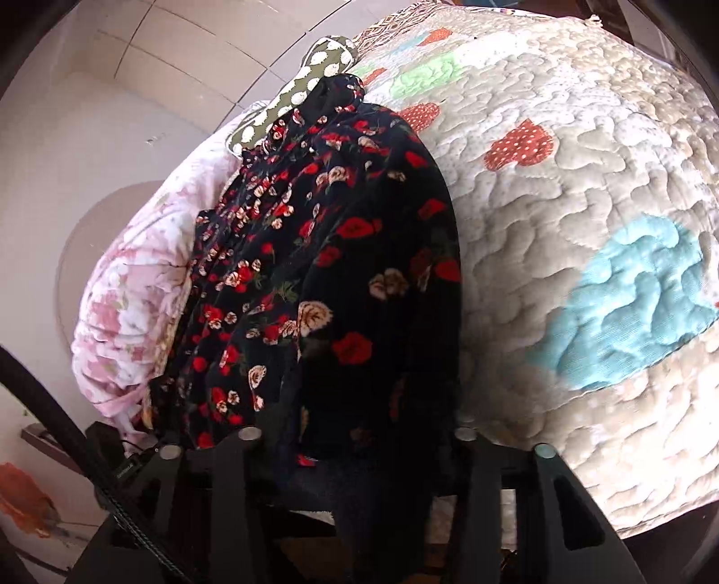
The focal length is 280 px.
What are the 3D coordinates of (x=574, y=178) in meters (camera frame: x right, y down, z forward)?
(0.105, -0.063, 0.090)

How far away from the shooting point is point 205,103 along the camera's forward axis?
159.6 centimetres

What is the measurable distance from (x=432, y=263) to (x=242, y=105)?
2.514m

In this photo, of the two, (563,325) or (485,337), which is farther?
(485,337)

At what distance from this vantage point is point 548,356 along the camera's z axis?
0.270 ft

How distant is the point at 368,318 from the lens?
3.78 inches

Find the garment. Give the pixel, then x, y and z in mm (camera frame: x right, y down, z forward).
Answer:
(351, 270), at (-1, -14, 100)

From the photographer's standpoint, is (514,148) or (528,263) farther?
(514,148)

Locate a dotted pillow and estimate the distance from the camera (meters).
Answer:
(303, 84), 0.486 meters

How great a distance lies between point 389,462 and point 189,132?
107.58 inches

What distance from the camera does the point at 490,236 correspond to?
0.383ft

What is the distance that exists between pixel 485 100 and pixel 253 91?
2333mm

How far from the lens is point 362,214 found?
0.110 metres

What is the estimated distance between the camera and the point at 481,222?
123mm

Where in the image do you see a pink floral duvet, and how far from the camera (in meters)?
(130, 306), 0.598 meters

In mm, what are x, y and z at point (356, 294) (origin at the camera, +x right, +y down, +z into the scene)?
(1, -5, 97)

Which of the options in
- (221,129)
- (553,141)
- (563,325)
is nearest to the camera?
(563,325)

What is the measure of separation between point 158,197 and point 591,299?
0.948 metres

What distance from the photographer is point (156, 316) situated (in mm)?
667

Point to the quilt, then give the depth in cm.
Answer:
[584, 225], 8.3 cm

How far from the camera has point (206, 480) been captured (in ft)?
0.193
